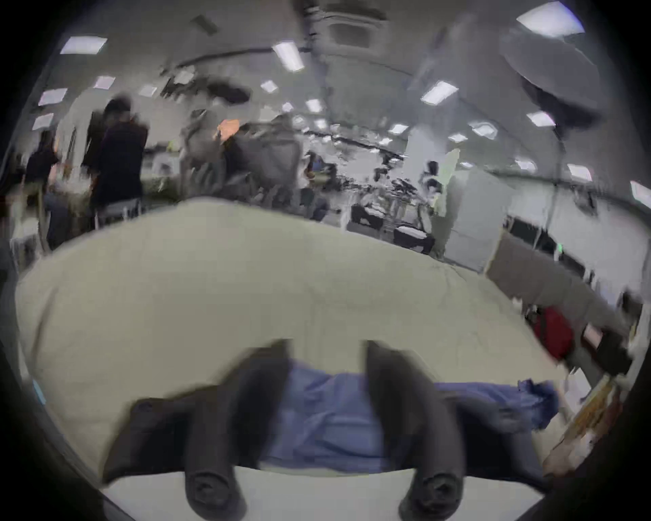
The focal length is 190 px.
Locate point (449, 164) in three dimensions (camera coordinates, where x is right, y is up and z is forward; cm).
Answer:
(246.0, 192.2, 302.7)

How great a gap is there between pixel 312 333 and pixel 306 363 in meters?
0.065

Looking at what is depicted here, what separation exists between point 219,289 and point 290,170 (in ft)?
3.218

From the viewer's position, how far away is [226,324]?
279mm

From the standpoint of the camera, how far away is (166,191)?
1348mm

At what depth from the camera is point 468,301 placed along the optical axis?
0.616 m

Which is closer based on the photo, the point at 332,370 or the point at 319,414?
the point at 319,414

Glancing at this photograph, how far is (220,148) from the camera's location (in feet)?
3.579

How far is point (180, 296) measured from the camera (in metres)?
0.294

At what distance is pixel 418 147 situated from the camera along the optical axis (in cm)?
472.9

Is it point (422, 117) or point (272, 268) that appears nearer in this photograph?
point (272, 268)

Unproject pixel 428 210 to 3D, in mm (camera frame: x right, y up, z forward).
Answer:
(1677, 826, 2823)

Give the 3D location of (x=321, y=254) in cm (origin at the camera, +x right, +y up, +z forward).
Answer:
(-1.3, 2.1, 64.8)

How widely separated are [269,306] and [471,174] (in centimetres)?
347.6

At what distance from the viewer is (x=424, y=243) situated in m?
2.795

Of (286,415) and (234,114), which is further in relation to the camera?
(234,114)

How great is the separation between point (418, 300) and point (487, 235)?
332.8 centimetres

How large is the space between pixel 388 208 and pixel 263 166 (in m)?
3.425

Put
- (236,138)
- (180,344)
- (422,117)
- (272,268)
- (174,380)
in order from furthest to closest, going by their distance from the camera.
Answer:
(422,117)
(236,138)
(272,268)
(180,344)
(174,380)

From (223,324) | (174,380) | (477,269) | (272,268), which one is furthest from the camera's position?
(477,269)

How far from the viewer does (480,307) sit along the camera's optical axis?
0.592m

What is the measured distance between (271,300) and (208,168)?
4.417 ft

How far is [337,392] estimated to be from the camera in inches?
8.75
